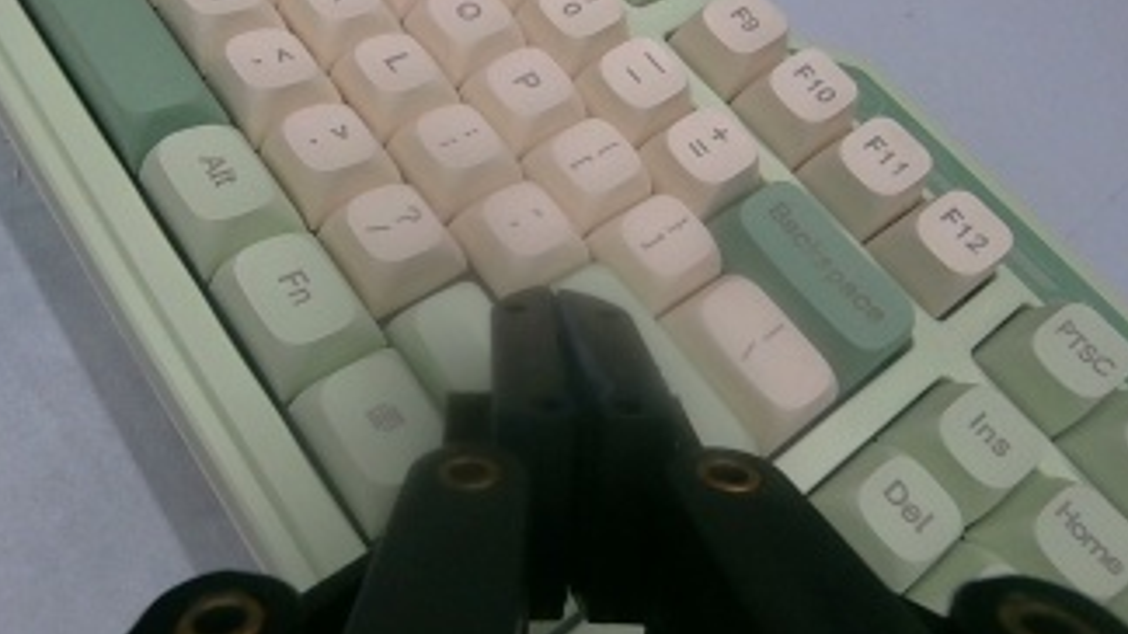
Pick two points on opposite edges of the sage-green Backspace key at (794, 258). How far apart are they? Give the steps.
Real size ≈ 3.4 cm
Edges: (739, 203), (889, 353)
Apparent size = √((889 - 739)² + (353 - 203)²) = 212 px
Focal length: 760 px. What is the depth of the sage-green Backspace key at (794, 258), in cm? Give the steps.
Distance from the camera = focal length × real size / apparent size = 760 × 3.4 / 212 = 12.2 cm
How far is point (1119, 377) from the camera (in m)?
0.122
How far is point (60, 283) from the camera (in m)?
0.131
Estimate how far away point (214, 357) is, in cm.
10.9
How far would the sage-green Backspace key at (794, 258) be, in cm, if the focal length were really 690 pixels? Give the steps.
Distance from the camera = focal length × real size / apparent size = 690 × 3.4 / 212 = 11.1 cm
